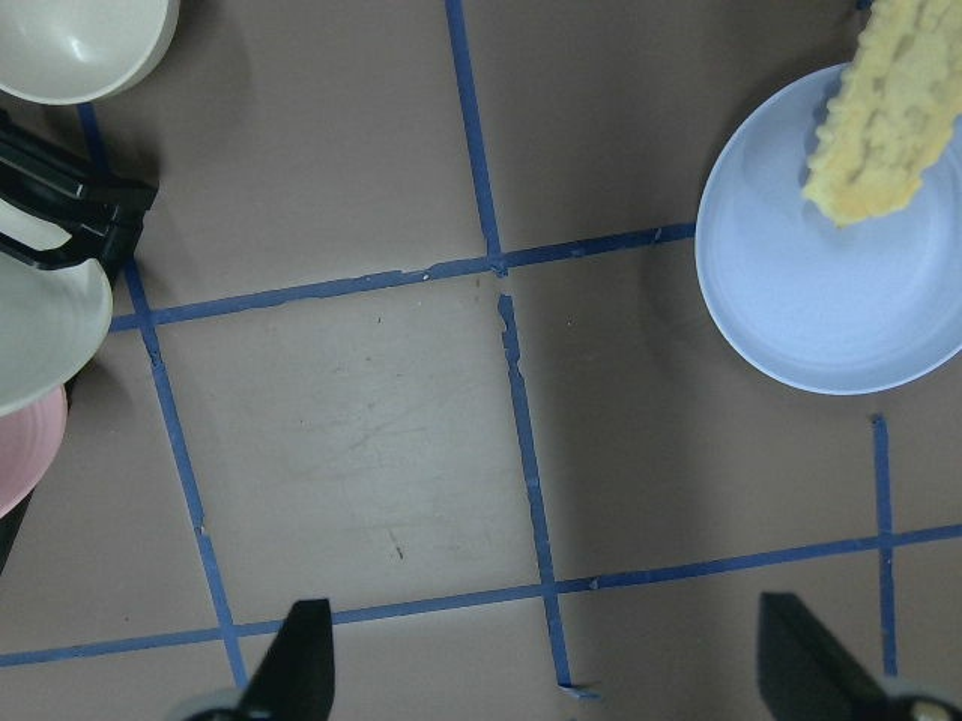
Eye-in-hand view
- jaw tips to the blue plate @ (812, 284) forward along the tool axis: 29.7 cm
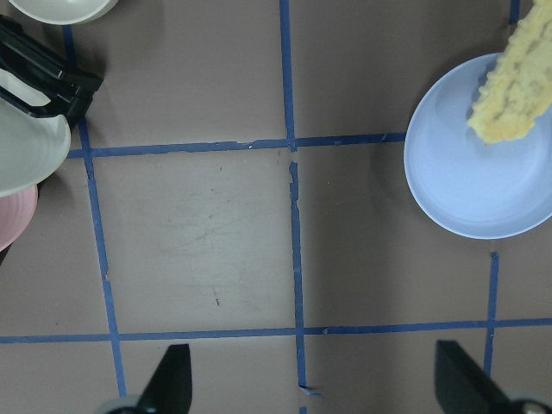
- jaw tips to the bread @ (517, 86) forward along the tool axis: 25.3 cm
